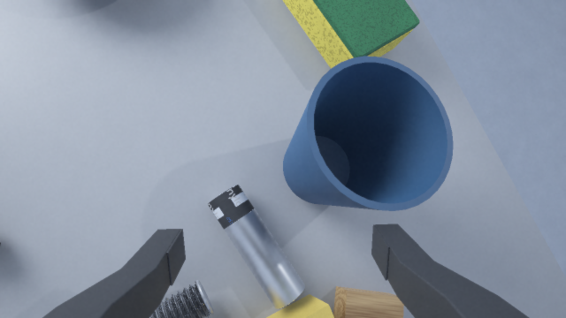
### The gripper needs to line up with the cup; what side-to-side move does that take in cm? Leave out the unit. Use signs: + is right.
+5.5

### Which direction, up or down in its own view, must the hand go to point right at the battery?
down

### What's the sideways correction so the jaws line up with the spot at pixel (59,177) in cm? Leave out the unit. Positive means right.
-12.1

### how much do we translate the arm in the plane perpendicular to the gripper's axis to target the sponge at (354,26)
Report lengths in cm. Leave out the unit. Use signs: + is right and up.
[+5.0, +9.7]

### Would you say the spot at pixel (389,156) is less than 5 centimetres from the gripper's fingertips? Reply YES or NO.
NO

